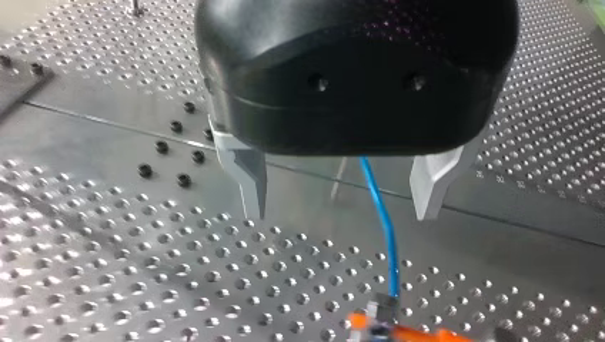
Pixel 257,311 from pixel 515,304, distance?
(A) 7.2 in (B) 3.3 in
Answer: (A)
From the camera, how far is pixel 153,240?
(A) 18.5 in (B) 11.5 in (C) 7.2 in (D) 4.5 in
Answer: (B)
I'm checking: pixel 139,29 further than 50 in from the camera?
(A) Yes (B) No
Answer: (B)
